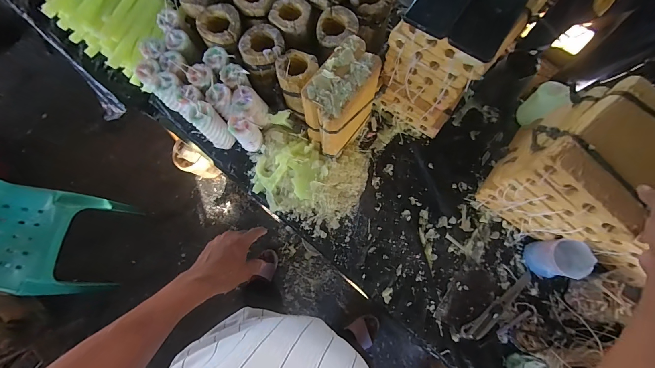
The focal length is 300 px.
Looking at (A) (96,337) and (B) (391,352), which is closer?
(A) (96,337)

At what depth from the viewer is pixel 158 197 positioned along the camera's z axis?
1590 millimetres

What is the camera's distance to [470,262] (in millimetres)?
659

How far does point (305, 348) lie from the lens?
327 millimetres

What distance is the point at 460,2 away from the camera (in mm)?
487

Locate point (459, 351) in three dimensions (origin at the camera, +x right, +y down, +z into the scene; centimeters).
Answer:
(27.1, 34.4, 60.6)

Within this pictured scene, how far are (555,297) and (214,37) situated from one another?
0.926 m

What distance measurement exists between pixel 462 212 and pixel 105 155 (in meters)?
1.868

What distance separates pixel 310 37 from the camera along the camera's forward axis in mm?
663

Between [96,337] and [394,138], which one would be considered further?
[394,138]

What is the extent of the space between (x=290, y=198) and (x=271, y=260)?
82.3 cm

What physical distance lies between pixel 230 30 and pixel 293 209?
418mm

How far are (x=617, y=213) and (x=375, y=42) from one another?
59.6 cm

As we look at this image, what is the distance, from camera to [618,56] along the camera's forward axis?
4.013ft

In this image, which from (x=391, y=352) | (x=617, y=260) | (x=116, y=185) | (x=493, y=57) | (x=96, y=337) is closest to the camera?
(x=96, y=337)

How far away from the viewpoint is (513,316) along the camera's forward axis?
0.624 meters

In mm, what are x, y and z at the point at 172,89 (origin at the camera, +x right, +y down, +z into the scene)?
(-331, -201, 634)

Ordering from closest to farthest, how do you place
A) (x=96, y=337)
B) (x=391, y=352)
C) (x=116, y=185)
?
(x=96, y=337) → (x=391, y=352) → (x=116, y=185)

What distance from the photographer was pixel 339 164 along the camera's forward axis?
0.695m

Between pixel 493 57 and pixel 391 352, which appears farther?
pixel 391 352

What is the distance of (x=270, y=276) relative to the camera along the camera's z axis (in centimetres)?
141.4

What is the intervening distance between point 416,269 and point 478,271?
0.445ft

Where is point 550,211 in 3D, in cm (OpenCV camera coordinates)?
(38.8, 4.8, 51.5)
